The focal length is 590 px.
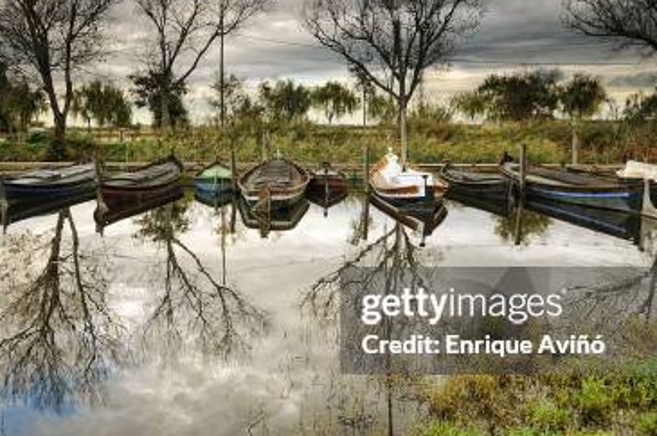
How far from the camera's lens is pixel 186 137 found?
34.0 metres

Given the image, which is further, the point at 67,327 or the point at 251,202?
the point at 251,202

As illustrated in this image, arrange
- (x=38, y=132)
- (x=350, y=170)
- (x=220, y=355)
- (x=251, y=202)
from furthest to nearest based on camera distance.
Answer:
(x=38, y=132)
(x=350, y=170)
(x=251, y=202)
(x=220, y=355)

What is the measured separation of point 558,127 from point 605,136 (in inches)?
168

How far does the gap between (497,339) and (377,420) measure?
2.62m

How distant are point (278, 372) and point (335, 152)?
25658 mm

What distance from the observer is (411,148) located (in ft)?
106

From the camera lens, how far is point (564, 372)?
22.0 ft

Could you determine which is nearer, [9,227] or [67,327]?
[67,327]

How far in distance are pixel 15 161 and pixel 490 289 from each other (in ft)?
93.3

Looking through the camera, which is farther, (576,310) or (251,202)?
(251,202)

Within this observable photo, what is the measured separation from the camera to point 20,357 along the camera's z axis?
21.9ft

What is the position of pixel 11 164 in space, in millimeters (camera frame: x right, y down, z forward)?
(-16039, -2677, 27673)

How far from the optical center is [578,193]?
18.9m

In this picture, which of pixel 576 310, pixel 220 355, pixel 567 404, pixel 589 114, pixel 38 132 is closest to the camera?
pixel 567 404

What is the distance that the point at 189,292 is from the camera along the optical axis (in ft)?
31.9

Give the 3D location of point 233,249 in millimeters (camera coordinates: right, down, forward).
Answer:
(-2172, 710, 13080)

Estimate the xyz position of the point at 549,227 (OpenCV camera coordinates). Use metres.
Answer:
(5.75, 0.24, 16.58)

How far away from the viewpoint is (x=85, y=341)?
7326mm

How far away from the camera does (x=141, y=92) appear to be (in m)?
45.2

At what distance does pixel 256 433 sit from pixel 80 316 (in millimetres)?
4204

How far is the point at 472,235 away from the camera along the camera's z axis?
607 inches

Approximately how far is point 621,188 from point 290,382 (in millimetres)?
14510
